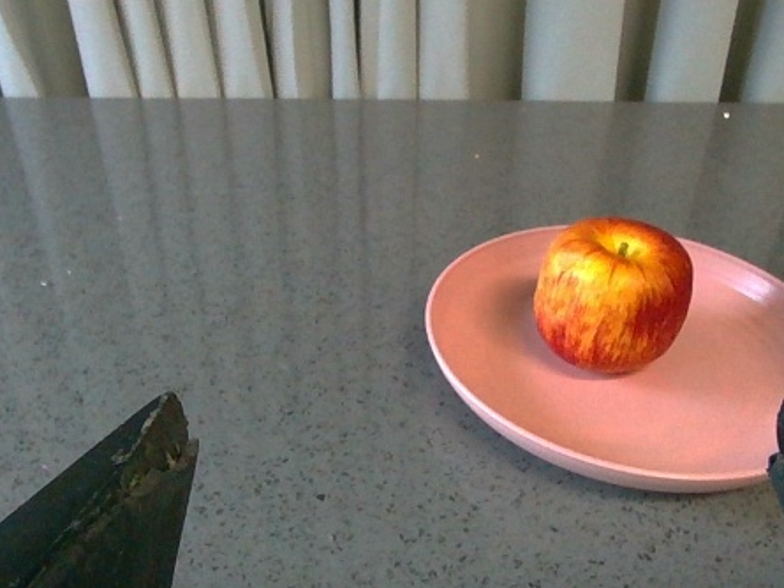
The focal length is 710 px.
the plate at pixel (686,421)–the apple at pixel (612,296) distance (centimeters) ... 7
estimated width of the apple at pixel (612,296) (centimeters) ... 7
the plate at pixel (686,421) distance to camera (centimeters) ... 31
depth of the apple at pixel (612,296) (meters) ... 0.30
